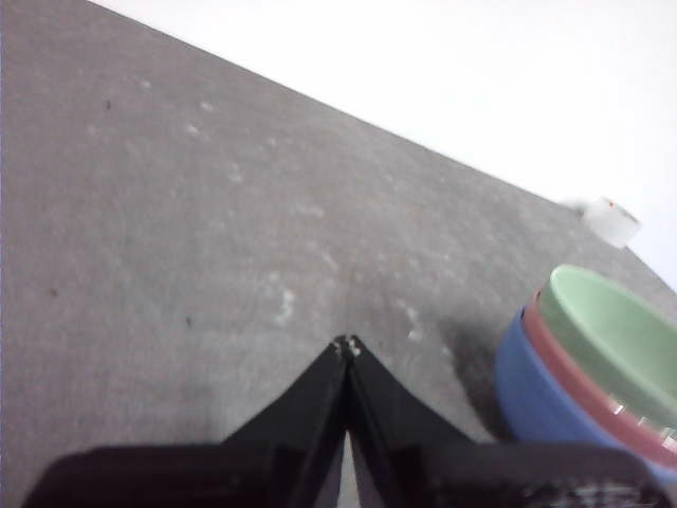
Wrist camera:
From the gripper's perspective, how far above or below its aim is the blue bowl at pixel (540, 412)? Answer in m.
Answer: 0.134 m down.
Is the blue bowl at pixel (540, 412) right of the gripper or left of it?
Answer: Right.
How far does the green bowl at pixel (617, 339) sit to either side of the jaws? Answer in m.
Answer: 0.227 m right.
Give me the in-plane correction for aiming the gripper at the red bowl at pixel (611, 417). Answer in m.
Answer: 0.158 m right; 0.120 m down.
